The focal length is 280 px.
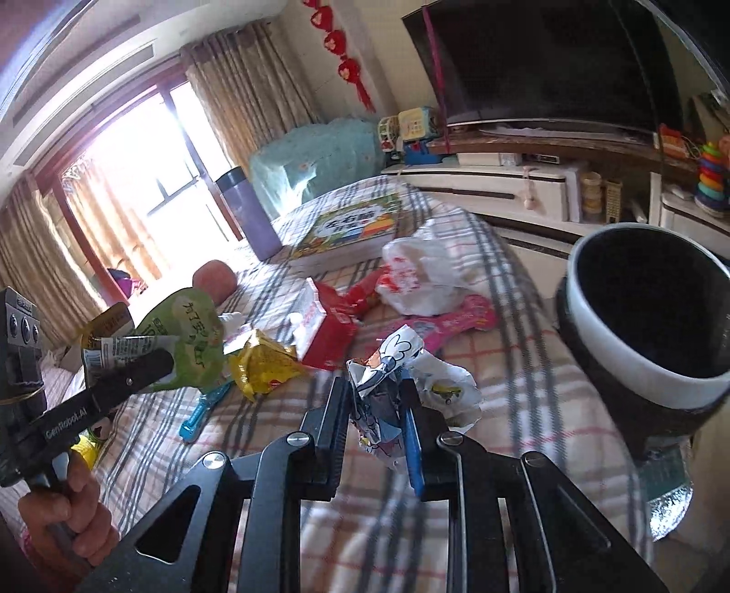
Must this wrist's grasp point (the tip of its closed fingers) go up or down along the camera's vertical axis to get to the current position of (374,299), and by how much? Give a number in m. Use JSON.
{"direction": "up", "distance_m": 0.049}

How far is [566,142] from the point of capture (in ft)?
2.272

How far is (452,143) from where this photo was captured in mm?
1111

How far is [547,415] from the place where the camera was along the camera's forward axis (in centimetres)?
13.4

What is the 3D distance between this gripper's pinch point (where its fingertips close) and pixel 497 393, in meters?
0.090

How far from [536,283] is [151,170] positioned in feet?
13.738

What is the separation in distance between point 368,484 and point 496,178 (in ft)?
4.073

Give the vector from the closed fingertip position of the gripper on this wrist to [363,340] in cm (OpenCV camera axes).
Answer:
(-0.8, -1.2, 12.0)

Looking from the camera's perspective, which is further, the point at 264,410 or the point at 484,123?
the point at 484,123

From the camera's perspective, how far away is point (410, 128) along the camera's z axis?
1340 millimetres

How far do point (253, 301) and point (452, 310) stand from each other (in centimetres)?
29.9

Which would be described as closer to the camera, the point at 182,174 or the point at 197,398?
the point at 197,398

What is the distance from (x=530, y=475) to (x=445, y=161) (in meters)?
1.535

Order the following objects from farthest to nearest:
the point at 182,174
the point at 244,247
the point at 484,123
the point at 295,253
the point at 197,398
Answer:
the point at 182,174
the point at 484,123
the point at 244,247
the point at 295,253
the point at 197,398

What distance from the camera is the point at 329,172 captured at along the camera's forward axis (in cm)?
157.3

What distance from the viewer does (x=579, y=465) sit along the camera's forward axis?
0.333 feet

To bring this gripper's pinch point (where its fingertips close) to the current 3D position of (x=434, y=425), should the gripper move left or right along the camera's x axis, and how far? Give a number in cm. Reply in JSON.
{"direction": "right", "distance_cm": 2.0}

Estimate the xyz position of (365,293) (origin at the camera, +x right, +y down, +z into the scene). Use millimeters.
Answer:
(-5, -19, 269)

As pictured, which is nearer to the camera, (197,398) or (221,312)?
(197,398)

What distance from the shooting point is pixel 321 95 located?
1.977 m

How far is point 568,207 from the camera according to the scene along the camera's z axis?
0.852 m

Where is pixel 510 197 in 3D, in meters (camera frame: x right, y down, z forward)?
(0.603, -0.498, 1.035)

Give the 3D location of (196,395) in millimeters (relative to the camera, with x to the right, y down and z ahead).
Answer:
(-212, 101, 284)

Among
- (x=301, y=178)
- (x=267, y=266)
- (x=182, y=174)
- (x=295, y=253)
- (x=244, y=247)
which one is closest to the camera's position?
(x=295, y=253)

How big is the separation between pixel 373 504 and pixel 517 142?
1207 millimetres

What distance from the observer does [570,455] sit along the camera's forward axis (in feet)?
0.357

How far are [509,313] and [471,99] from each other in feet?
4.470
